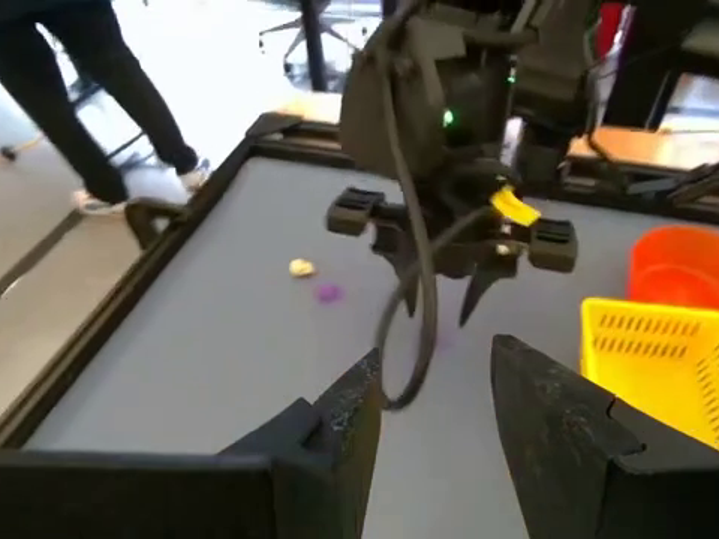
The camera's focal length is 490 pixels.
Find the depth of the purple trinket seen at (330, 292).
=> 475 millimeters
Range to the pale trinket seen at (300, 267)?
=> 493 millimeters
What's the distance to the spot at pixel (635, 226) from the camera position?
=> 508 millimeters
Distance of the spot at pixel (159, 294) from camera < 360 millimeters? Reply YES or NO.
=> NO
I want to know how far the pale trinket seen at (300, 267) is from the purple trinket seen at (330, 292).
=> 44 millimeters
